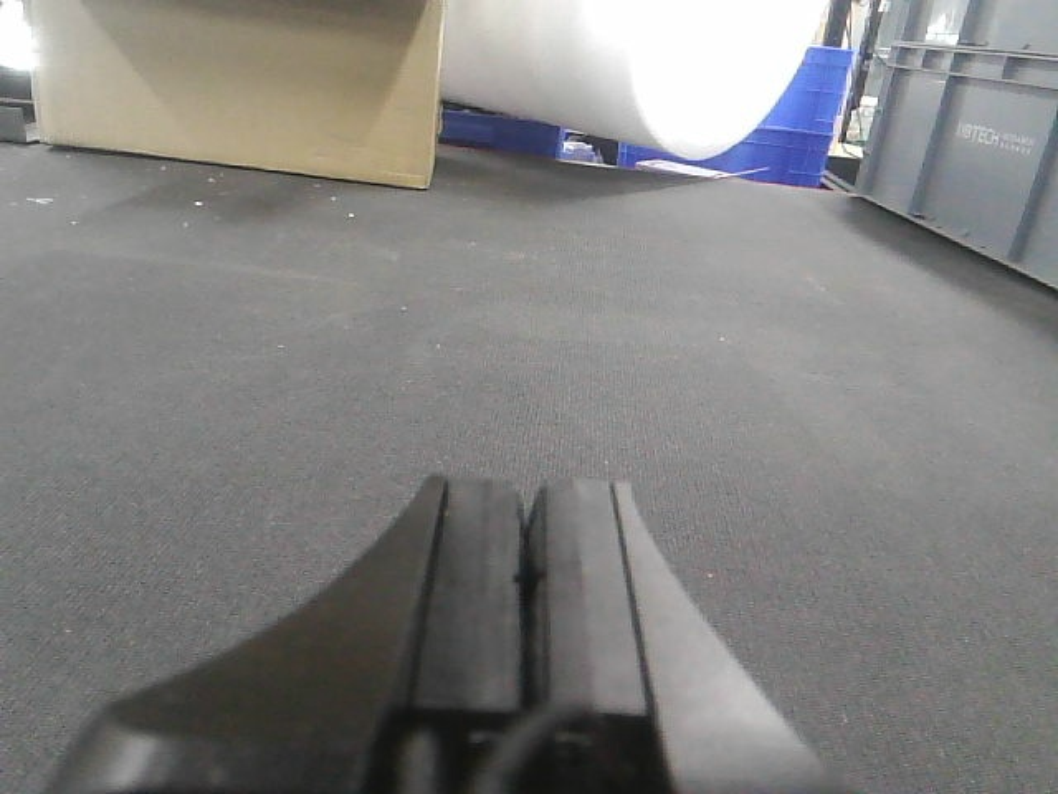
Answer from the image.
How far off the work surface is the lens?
21 centimeters
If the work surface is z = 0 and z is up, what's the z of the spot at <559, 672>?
15 centimeters
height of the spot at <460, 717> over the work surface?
15 centimeters
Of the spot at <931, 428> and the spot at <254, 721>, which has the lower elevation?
The spot at <931, 428>
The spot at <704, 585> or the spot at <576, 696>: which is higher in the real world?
The spot at <576, 696>
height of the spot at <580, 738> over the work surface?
15 centimeters
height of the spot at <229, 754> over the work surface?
16 centimeters
